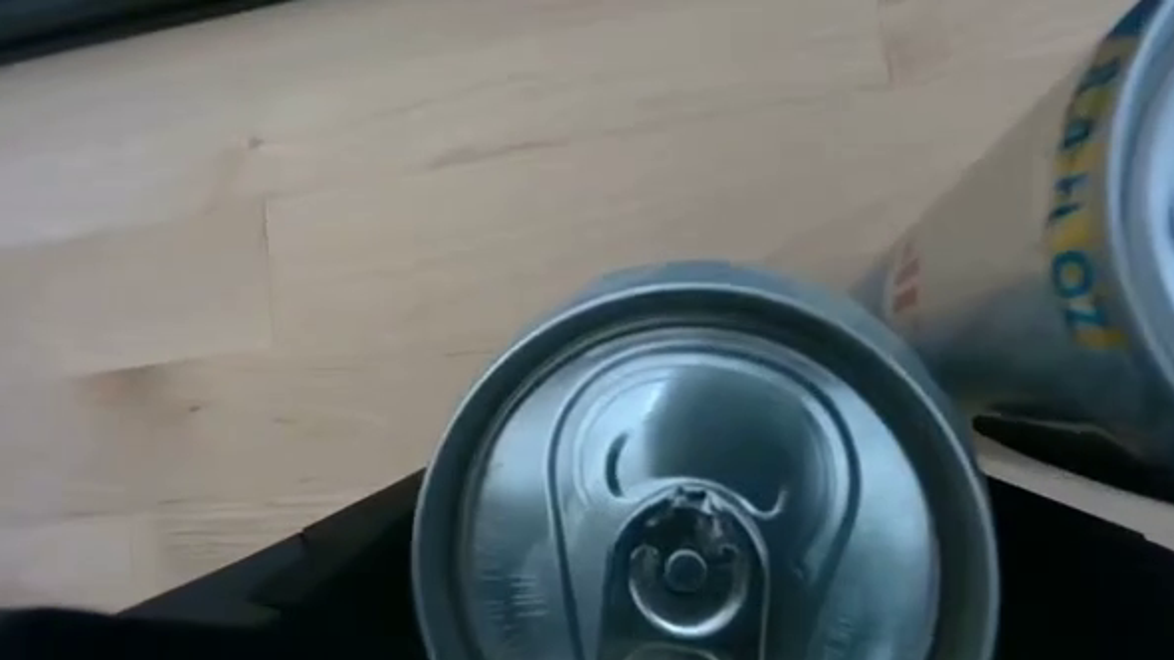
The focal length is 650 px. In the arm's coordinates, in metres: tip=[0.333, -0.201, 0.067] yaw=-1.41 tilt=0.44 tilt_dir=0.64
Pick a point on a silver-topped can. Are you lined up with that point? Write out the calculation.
Silver-topped can: at (703, 529)
Going straight down, the gripper lands at: (700, 469)
Offset right in the picture ≈ 0.004 m
Offset up in the picture ≈ -0.003 m
Picture right, in the arm's axes = (cos(yaw), sin(yaw)) = (cos(-1.41), sin(-1.41)) = (0.160, -0.987)
Picture up, in the arm's axes = (-sin(yaw), cos(yaw)) = (0.987, 0.160)
Move = offset right × picture right + offset up × picture up = 0.004 × (0.160, -0.987) + (-0.003) × (0.987, 0.160) = (-0.002, -0.004) m
New position = tip + move = (0.333, -0.201) + (-0.002, -0.004) = (0.331, -0.205) m
Length of the move = √((-0.002)² + (-0.004)²) = 0.004 m
Lined up (within 0.02 m)? 0.004 < 0.02, so yes
